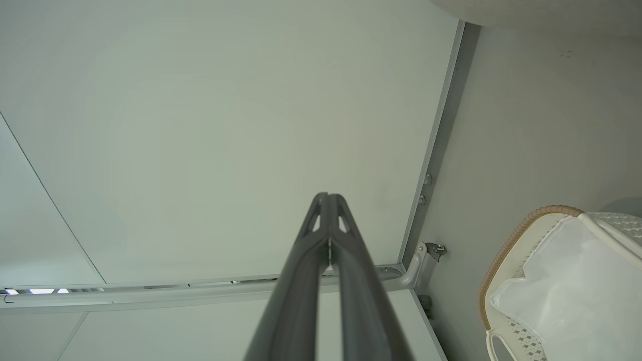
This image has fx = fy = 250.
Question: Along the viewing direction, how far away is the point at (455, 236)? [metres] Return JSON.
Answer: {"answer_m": 0.757}

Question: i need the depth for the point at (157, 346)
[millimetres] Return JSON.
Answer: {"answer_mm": 682}

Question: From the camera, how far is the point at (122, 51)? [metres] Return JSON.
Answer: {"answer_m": 0.535}

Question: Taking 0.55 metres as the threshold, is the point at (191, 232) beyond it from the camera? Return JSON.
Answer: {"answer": true}

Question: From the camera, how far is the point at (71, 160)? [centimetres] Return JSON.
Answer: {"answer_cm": 63.3}

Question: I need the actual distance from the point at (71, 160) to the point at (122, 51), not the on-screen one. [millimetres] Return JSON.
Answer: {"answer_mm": 338}

